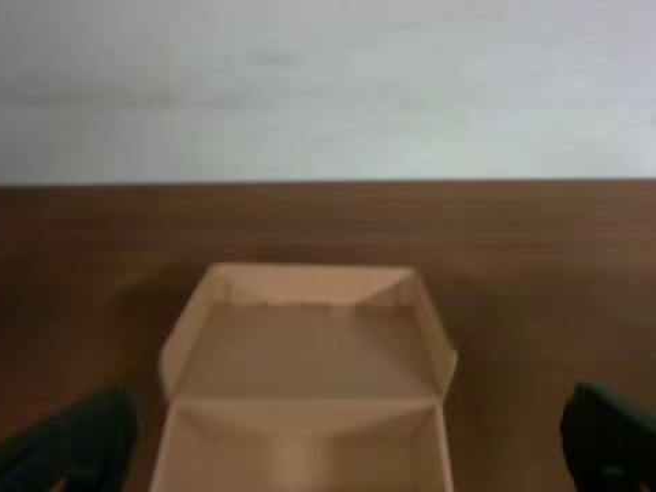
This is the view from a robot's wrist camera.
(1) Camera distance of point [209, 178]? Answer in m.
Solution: 0.583 meters
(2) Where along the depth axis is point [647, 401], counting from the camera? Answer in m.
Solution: 0.413 meters
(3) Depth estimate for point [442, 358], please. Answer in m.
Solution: 0.342 meters
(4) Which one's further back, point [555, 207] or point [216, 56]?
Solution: point [555, 207]
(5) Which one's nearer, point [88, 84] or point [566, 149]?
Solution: point [88, 84]
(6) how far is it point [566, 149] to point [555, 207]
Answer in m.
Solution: 0.075 meters
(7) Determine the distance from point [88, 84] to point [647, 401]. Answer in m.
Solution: 0.647 meters
